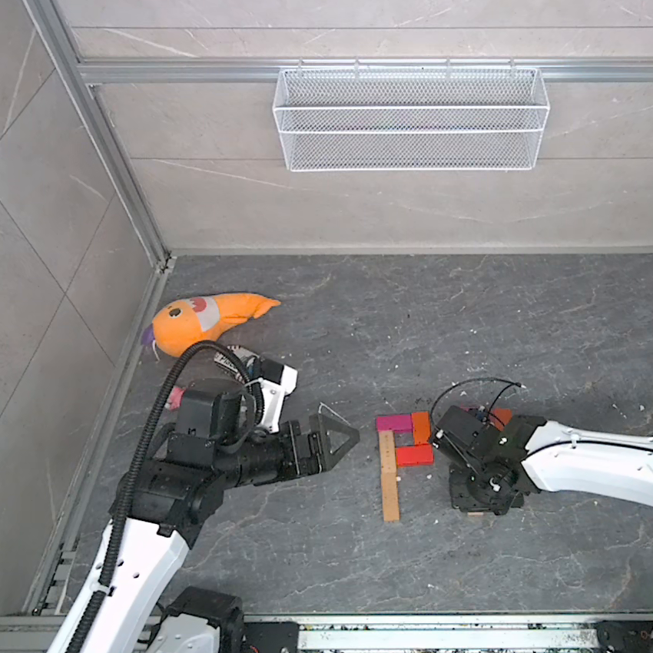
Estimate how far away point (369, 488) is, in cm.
89.9
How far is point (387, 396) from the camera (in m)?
1.007
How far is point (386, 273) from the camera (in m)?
1.195
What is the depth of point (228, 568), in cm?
82.6
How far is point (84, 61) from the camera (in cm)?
93.0
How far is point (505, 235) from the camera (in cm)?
124.4
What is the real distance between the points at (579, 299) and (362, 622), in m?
0.717
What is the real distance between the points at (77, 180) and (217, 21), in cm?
36.7
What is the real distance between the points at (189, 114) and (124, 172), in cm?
18.6
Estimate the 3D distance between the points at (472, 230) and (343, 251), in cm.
29.0
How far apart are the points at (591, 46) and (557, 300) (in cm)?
47.8
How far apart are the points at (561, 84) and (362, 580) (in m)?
0.868
